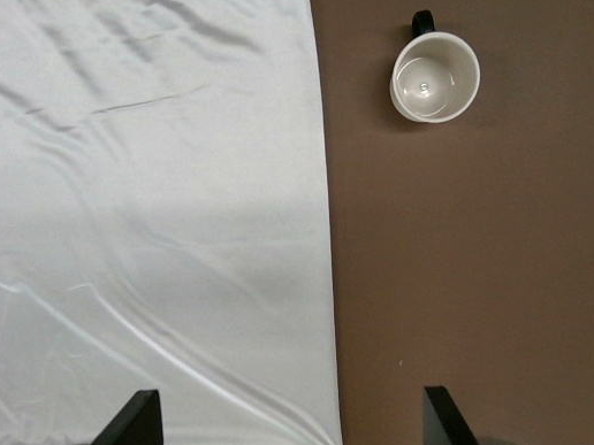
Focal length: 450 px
far object the point at x=258, y=92 vs the point at x=164, y=414	the point at x=164, y=414
closer: the point at x=173, y=390 or the mug at x=435, y=77	the mug at x=435, y=77
depth at the cloth at x=137, y=207	633 mm
dist the cloth at x=137, y=207 to the point at x=264, y=0	322 mm
the point at x=427, y=160 camera range	575 mm
